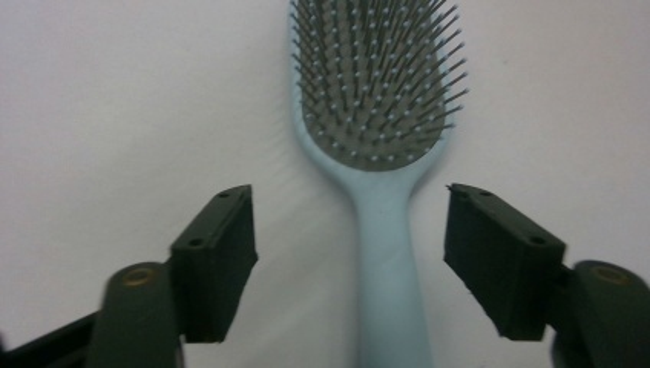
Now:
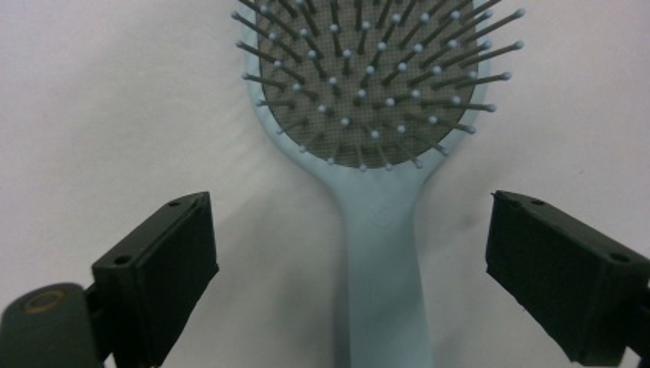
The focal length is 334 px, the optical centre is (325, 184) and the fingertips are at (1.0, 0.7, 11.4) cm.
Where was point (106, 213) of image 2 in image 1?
[169, 212]
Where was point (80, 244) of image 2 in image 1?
[144, 236]
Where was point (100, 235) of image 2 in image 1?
[162, 230]
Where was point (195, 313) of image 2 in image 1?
[243, 297]
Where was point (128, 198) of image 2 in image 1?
[187, 200]
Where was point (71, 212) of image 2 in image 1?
[141, 210]
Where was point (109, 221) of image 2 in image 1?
[171, 218]
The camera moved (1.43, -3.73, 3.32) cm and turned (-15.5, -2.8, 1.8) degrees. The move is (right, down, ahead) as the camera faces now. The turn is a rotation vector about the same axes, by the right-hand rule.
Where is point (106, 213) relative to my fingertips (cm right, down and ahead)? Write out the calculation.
Match in image 1: (169, 212)
Lens distortion: small
Corrected for the turn = (169, 212) rotated by (15.5, 2.8, -1.8) degrees = (186, 126)
Disparity in y = 126 - 213 = -87 px
Pixels from centre = 126 - 184 = -58 px
Depth = (focal length × move down - pixels from centre × move ahead) / disparity = (334 × (-3.73) - (-58) × 3.32) / (-87) = (-1245.82 - (-192.56)) / (-87) = -1053.26 / (-87) = 12.1 cm
Right of the camera = (x - centre x) × depth / focal length = (106 - 325) × 12.1 / 334 = -7.9 cm
Down from the camera = (y - centre y) × depth / focal length = (213 - 184) × 12.1 / 334 = 1.1 cm
Offset = (right, down, depth) - fingertips = (-7.9, 1.1, 12.1) - (1.0, 0.7, 11.4) = (-8.9, 0.4, 0.7) cm
Between the fingers? no
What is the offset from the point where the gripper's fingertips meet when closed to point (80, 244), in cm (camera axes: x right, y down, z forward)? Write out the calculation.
Match in image 1: (144, 236)
Lens distortion: small
Corrected for the turn = (144, 236) rotated by (15.5, 2.8, -1.8) degrees = (166, 150)
Disparity in y = 150 - 244 = -94 px
Pixels from centre = 150 - 184 = -34 px
Depth = (focal length × move down - pixels from centre × move ahead) / disparity = (334 × (-3.73) - (-34) × 3.32) / (-94) = (-1245.82 - (-112.88)) / (-94) = -1132.94 / (-94) = 12.1 cm
Right of the camera = (x - centre x) × depth / focal length = (80 - 325) × 12.1 / 334 = -8.9 cm
Down from the camera = (y - centre y) × depth / focal length = (244 - 184) × 12.1 / 334 = 2.2 cm
Offset = (right, down, depth) - fingertips = (-8.9, 2.2, 12.1) - (1.0, 0.7, 11.4) = (-9.9, 1.5, 0.7) cm
Between the fingers? no
